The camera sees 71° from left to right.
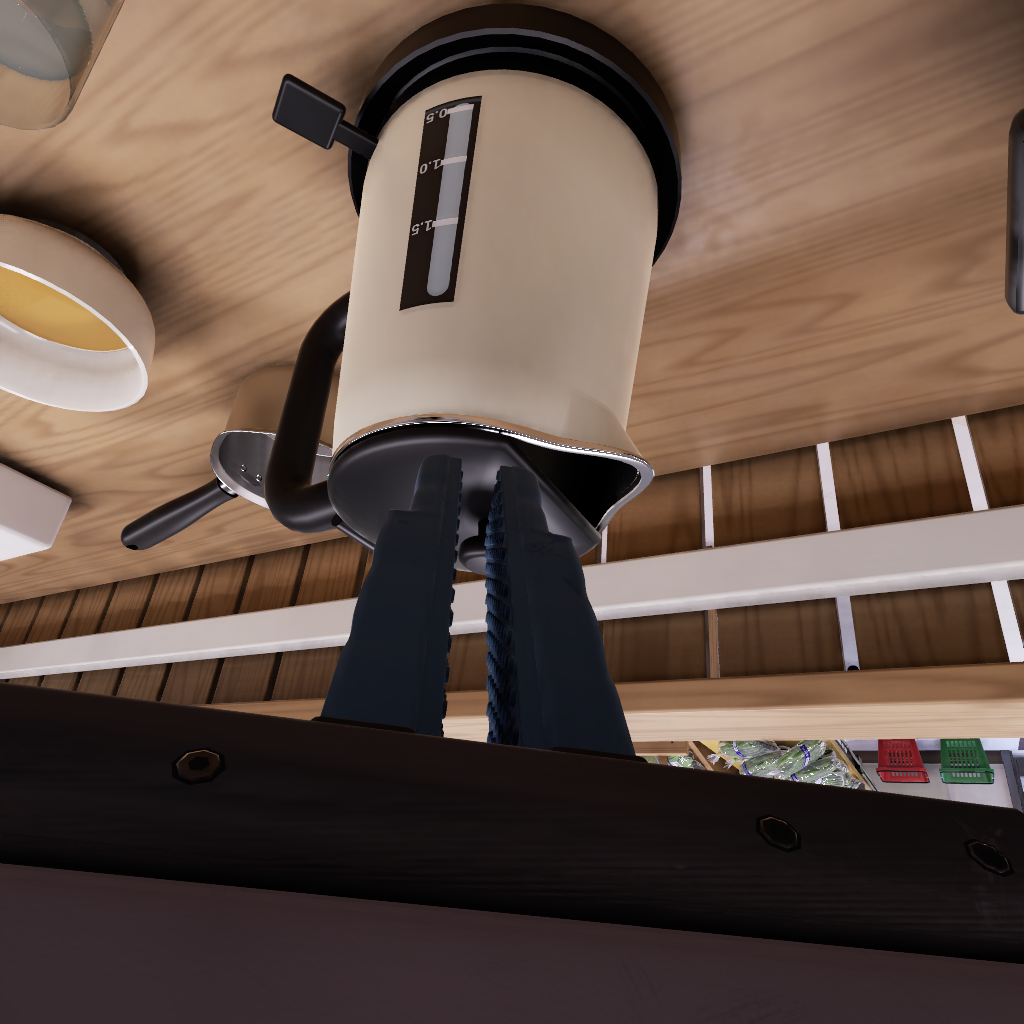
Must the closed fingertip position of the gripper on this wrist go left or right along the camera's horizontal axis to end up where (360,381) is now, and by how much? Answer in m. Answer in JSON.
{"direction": "left", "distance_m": 0.048}

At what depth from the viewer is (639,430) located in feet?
1.97

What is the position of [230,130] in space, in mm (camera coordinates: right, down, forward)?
(-155, -211, 393)

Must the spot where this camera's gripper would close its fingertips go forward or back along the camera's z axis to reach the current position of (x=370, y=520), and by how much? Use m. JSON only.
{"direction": "forward", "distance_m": 0.093}

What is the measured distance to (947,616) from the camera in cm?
49.4

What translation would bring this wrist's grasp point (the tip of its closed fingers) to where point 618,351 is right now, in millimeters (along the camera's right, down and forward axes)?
(55, -62, 83)

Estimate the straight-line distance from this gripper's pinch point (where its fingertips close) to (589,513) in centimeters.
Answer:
12.8

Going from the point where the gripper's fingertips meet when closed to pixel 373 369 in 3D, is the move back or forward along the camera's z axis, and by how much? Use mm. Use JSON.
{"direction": "forward", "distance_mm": 65}

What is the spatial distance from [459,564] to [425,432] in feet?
0.32

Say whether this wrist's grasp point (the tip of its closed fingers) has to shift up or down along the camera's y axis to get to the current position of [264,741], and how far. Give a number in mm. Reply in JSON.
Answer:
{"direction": "down", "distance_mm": 27}

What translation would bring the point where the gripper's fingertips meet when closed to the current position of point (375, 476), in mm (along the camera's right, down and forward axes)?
(-41, -10, 61)

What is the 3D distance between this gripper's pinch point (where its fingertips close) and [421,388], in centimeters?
6.8

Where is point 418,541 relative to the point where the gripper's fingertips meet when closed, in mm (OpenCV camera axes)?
(-8, 10, -63)

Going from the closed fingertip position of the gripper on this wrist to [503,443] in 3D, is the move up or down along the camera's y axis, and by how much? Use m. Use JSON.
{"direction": "up", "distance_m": 0.020}

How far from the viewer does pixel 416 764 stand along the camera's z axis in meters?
0.07

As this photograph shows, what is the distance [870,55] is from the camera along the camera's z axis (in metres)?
0.33

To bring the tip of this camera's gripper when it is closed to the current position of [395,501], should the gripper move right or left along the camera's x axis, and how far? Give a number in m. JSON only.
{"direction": "left", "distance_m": 0.035}

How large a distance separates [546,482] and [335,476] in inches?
3.26

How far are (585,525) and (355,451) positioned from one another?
0.325 feet

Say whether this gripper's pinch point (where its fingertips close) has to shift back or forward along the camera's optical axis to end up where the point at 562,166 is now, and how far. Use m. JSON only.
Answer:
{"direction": "forward", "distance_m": 0.093}
